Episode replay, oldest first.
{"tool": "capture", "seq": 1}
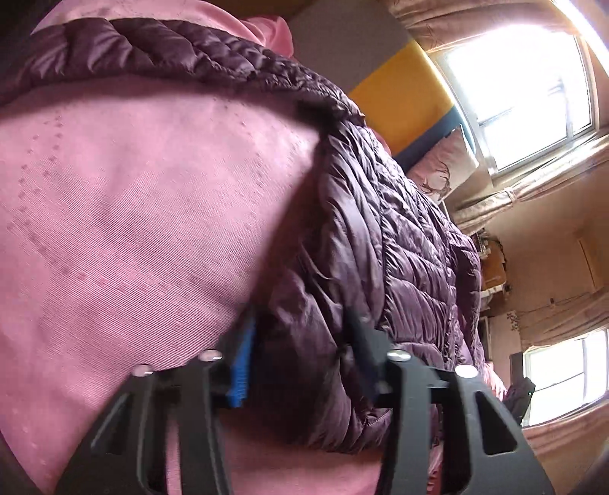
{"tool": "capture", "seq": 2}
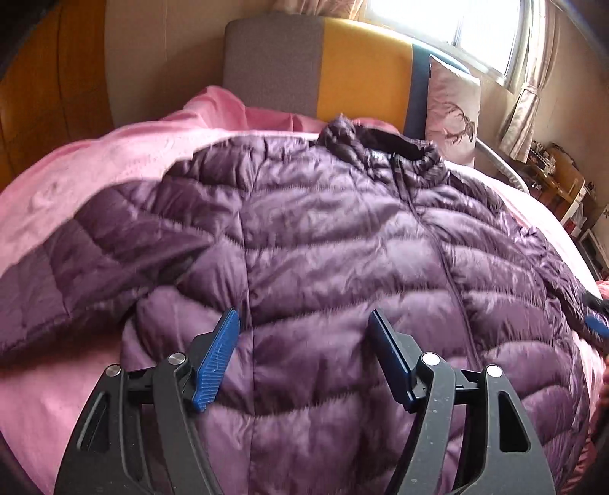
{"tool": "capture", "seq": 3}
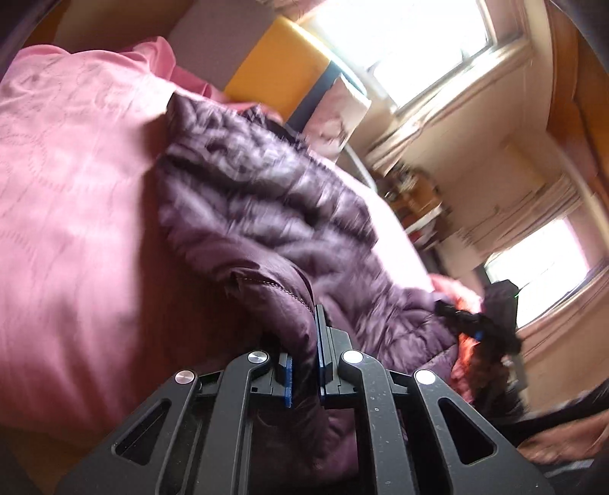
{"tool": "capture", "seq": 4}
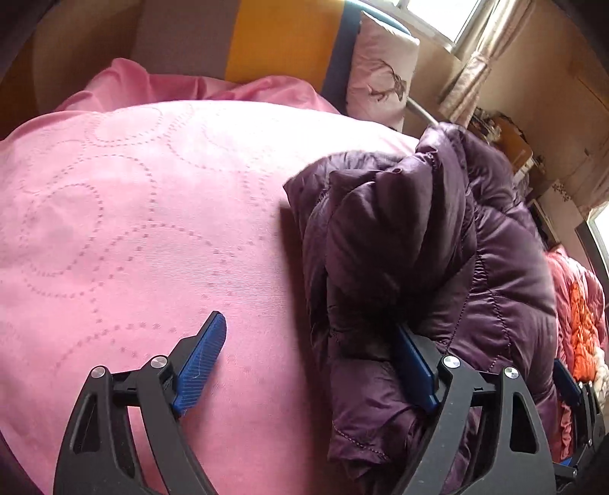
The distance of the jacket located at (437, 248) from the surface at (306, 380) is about 3.9 in.
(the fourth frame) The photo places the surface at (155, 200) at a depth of 6.1 in.
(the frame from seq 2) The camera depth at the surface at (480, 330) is 5.0 in.
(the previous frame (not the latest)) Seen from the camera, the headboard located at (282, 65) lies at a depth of 32.6 in.
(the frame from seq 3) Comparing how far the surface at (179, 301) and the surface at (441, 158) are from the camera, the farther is the surface at (441, 158).
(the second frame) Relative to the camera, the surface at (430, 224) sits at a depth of 7.9 in.
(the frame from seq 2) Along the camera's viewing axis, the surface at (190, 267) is 5.3 in out.
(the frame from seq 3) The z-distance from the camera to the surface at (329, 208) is 15.5 in.
